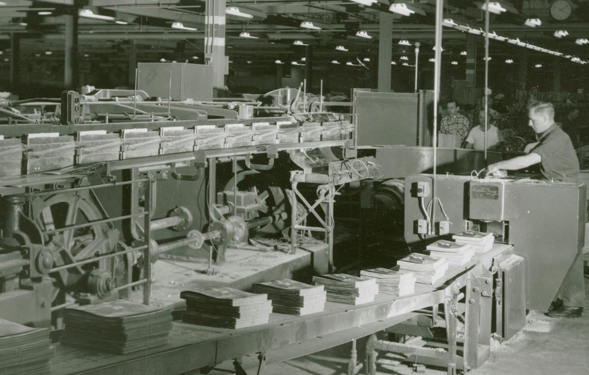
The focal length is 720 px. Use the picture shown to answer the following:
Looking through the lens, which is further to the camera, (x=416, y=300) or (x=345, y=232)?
(x=345, y=232)

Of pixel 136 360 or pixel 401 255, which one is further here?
pixel 401 255

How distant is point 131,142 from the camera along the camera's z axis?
6556mm

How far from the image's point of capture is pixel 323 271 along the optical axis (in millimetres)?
9550

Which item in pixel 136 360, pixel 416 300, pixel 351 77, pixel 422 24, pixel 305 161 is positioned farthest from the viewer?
pixel 351 77

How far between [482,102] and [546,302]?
8.52 meters

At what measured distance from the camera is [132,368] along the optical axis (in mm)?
2976

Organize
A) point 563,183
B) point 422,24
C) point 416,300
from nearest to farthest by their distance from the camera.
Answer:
point 416,300, point 563,183, point 422,24

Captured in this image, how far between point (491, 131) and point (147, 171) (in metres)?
6.46

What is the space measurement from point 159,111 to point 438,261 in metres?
4.61

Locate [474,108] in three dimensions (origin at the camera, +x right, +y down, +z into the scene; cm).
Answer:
(400, -176, 1592)

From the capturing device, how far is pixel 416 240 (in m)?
7.28

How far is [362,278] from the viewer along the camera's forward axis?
464 centimetres

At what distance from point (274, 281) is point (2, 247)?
2.68m

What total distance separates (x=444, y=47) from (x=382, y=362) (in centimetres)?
2533

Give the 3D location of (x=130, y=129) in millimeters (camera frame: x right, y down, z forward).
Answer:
(-1512, -534, 6559)

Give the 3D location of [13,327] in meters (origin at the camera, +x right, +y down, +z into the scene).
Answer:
(-1.14, 0.57, 2.89)

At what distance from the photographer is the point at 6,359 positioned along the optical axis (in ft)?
8.76

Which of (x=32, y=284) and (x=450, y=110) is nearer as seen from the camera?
(x=32, y=284)

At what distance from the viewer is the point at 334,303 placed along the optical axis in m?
4.24

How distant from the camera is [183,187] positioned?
8.54 meters

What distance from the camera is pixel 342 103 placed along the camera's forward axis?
35.3 ft

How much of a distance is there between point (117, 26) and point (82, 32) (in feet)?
10.7
